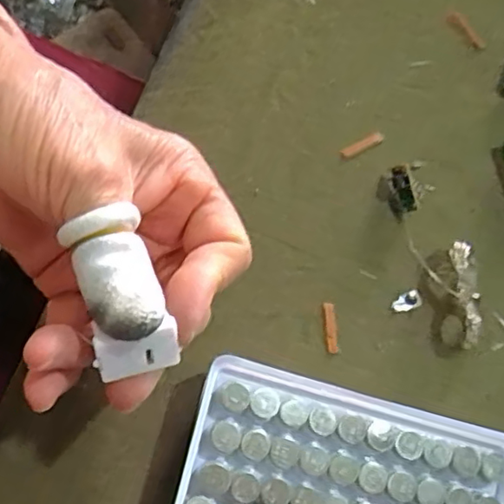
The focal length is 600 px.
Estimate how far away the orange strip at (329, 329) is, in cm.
26.7
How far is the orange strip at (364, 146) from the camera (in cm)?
28.0
